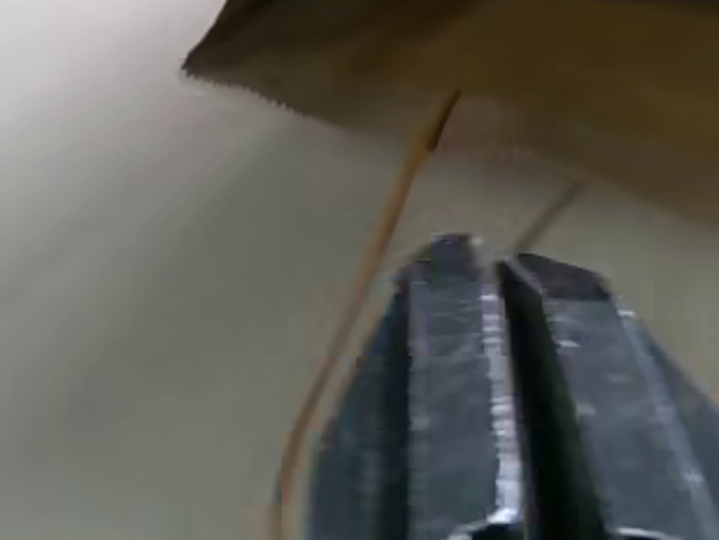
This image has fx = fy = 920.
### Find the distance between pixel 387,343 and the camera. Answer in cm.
7.5cm

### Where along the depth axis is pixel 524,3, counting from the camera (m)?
0.233m

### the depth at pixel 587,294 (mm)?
78mm

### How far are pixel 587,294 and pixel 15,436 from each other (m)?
0.177m

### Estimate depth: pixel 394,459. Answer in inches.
2.6in

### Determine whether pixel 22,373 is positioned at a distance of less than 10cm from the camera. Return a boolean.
False

